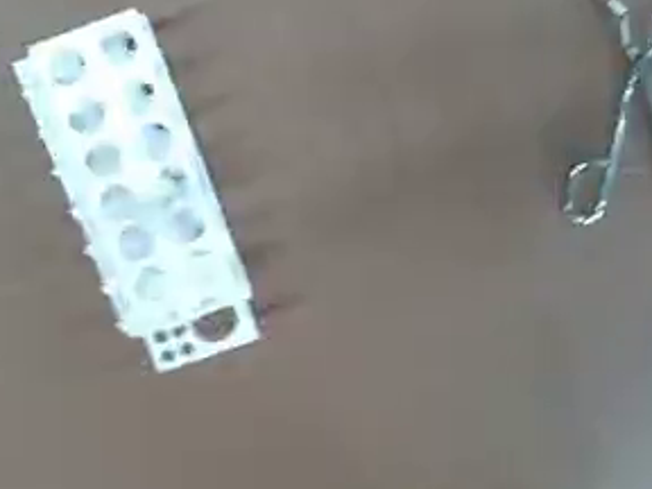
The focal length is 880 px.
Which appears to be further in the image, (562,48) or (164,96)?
(562,48)

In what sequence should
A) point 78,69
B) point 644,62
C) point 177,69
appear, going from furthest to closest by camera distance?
point 644,62 > point 177,69 > point 78,69

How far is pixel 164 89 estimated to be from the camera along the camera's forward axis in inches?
20.74

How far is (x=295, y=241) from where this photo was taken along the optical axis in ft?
2.155

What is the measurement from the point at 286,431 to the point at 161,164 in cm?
26.0

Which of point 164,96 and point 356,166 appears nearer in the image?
point 164,96

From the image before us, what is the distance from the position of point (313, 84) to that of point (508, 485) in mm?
357

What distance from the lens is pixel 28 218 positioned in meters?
0.626

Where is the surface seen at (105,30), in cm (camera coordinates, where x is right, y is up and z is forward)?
(-13.4, 12.9, 51.8)

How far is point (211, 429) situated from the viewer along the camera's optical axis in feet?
2.239

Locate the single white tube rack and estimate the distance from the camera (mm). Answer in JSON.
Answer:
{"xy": [136, 186], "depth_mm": 536}

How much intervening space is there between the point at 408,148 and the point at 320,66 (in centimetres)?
8.8

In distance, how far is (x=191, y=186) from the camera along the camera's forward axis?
1.775 ft

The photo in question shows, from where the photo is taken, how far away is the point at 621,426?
28.64 inches

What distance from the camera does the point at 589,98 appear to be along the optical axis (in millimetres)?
661

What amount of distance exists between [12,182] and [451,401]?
375 millimetres

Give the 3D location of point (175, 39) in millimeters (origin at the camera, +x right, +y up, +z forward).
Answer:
(-107, 145, 611)

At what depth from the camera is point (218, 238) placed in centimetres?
55.1
